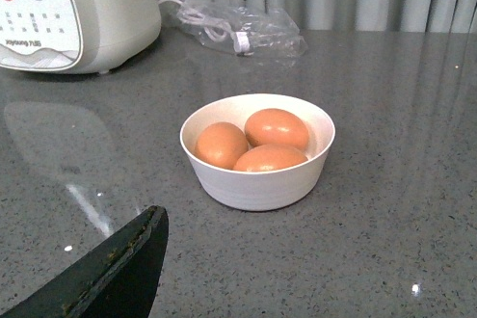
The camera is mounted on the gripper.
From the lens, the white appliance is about 422 millimetres away.
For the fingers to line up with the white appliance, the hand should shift 252 millimetres left.
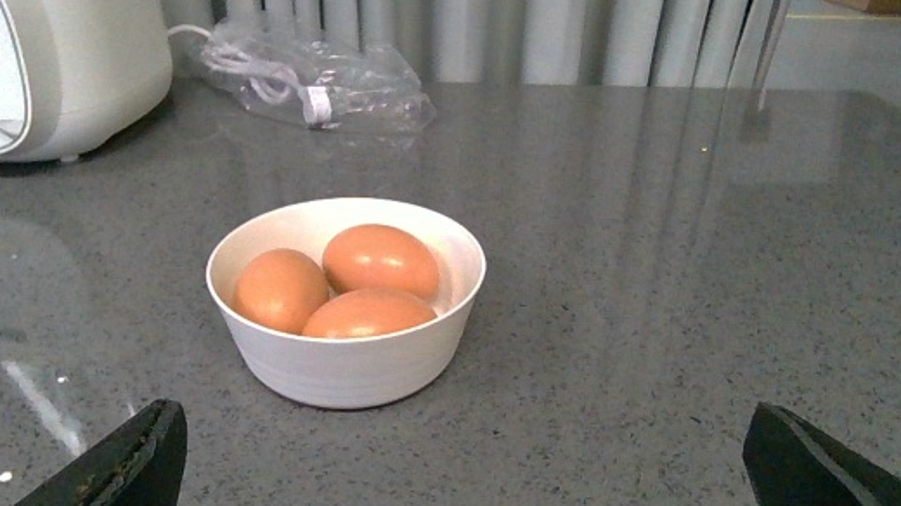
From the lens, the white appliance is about 418 millimetres away.
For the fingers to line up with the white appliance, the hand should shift 249 millimetres left.
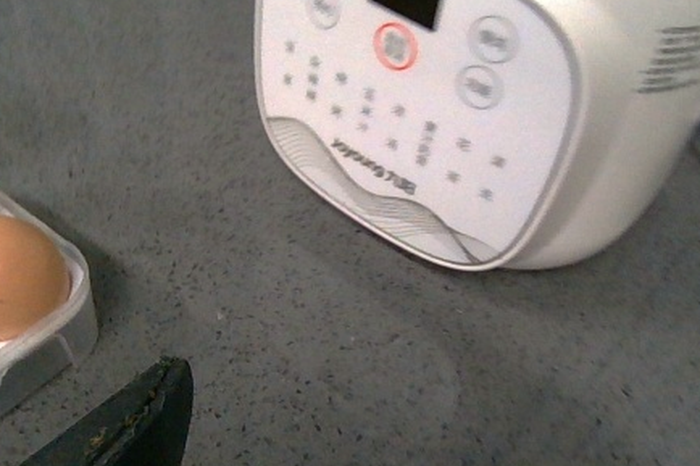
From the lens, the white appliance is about 215 millimetres away.
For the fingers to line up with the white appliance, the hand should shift 28 millimetres right.
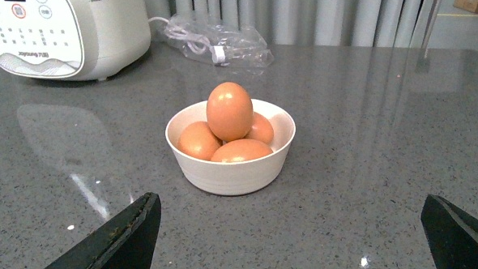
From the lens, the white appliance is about 418 millimetres away.
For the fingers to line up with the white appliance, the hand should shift 251 millimetres left.
